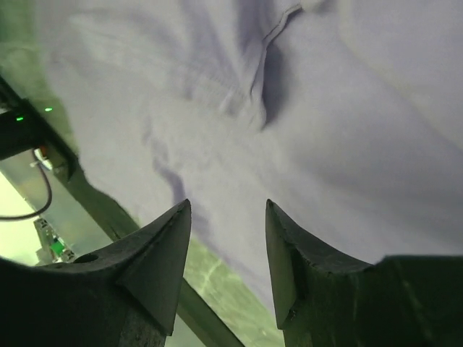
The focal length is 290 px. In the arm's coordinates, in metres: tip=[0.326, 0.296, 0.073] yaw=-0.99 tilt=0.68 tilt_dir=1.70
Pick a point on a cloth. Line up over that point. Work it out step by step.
Cloth: pixel (356, 151)
Spot straight below the gripper: (278, 162)
Error right in the image ≈ 0.046 m
Error up in the image ≈ 0.024 m
Image right, in the arm's axes = (cos(yaw), sin(yaw)) = (cos(-0.99), sin(-0.99)) = (0.549, -0.836)
Image up, in the arm's axes = (-sin(yaw), cos(yaw)) = (0.836, 0.549)
Move = error right · image right + error up · image up = 0.046 · (0.549, -0.836) + 0.024 · (0.836, 0.549) = (0.045, -0.025) m
Goal = tip + move = (0.326, 0.296) + (0.045, -0.025) = (0.371, 0.271) m
Distance to move = √(0.045² + (-0.025)²) = 0.051 m
Lined up to begin with (within 0.02 m)? 0.051 ≥ 0.02, so no
